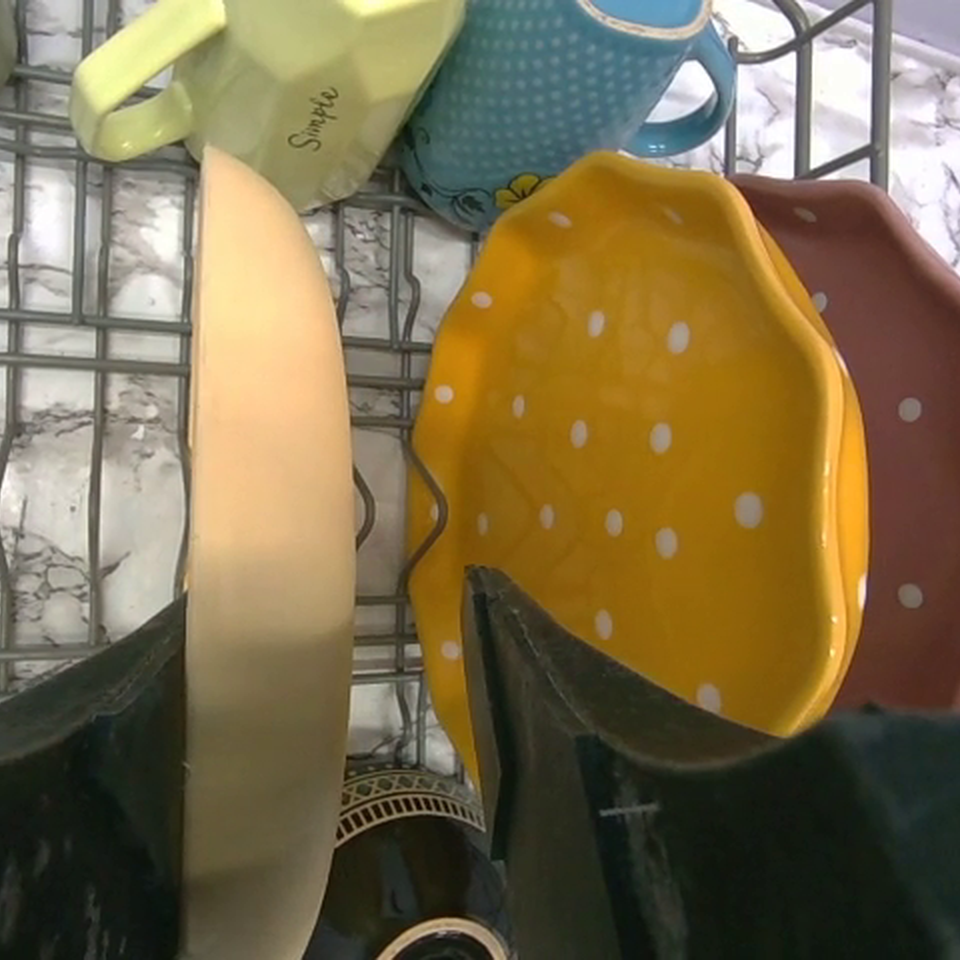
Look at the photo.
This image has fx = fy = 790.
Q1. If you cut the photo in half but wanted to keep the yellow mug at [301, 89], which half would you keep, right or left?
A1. Left

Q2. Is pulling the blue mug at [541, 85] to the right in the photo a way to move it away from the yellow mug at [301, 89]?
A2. Yes

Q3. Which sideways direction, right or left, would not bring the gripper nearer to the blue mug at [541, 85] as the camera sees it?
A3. Left

